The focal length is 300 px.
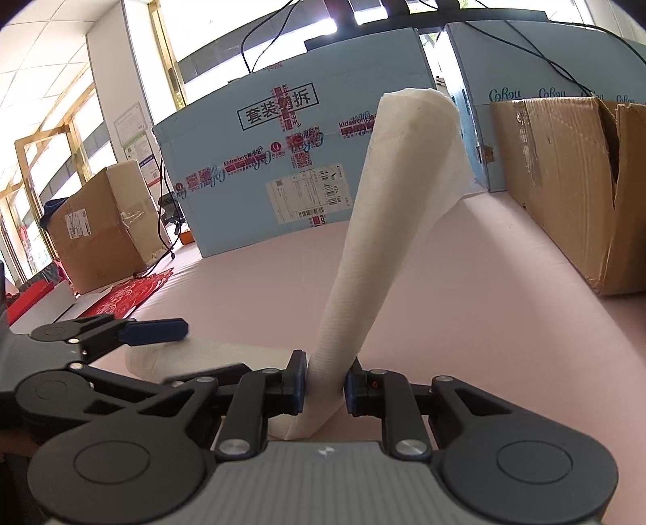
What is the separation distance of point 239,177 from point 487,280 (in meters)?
0.41

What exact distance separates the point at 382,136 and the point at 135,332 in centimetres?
22.3

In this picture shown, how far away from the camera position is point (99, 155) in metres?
2.38

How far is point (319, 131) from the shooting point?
0.42m

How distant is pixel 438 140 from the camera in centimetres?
7.5

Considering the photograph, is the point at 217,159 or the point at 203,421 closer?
the point at 203,421

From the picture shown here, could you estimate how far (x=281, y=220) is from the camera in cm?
50.0

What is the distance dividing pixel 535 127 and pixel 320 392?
0.29 meters

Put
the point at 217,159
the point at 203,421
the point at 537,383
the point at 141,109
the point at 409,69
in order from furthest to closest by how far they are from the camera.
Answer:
1. the point at 141,109
2. the point at 217,159
3. the point at 409,69
4. the point at 537,383
5. the point at 203,421

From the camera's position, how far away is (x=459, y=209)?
1.253 ft

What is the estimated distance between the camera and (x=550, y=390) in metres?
0.12

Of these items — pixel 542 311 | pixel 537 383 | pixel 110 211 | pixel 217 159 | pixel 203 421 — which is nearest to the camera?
pixel 203 421

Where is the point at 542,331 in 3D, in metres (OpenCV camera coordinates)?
(0.143, 0.029, 0.160)

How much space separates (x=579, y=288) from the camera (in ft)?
0.57

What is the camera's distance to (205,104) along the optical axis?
0.41m

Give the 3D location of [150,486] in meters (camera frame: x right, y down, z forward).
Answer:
(-0.032, 0.037, 0.040)

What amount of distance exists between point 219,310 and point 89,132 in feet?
11.72

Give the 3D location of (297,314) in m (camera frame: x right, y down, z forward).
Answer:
(-0.025, 0.026, 0.278)

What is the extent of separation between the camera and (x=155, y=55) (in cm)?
154.3

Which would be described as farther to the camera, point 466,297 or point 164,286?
point 164,286

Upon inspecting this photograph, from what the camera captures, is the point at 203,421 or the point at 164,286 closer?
the point at 203,421

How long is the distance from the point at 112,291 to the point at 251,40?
2.58m

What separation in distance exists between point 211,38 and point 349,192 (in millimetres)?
2612
